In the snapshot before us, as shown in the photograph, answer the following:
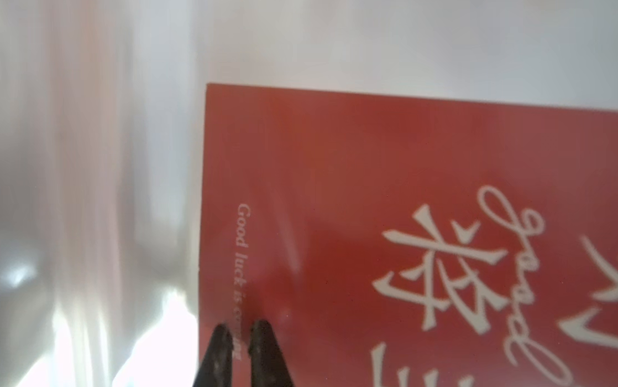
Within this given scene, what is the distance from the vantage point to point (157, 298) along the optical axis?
10.6 centimetres

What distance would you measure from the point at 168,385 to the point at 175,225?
0.047m

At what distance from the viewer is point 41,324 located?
0.282ft

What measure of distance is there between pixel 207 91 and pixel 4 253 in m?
0.061

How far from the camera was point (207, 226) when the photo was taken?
0.337 ft

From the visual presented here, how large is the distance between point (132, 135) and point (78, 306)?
4.3 centimetres

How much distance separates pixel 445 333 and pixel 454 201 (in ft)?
0.092

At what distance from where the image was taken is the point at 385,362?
0.098m

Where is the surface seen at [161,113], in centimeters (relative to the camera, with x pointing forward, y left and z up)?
(9.2, 4.0, 2.0)

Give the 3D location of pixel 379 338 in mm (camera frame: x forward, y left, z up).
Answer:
(98, -15, -31)

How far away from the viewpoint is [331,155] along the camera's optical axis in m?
0.096

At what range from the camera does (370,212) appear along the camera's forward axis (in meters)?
0.096

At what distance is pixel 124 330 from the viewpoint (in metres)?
0.102

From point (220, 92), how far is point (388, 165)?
0.048 meters

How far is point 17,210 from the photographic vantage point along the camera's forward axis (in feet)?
0.249

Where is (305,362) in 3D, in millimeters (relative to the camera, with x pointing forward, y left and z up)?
(100, 2, -38)

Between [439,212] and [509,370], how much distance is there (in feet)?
0.112

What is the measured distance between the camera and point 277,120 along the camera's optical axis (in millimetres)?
97
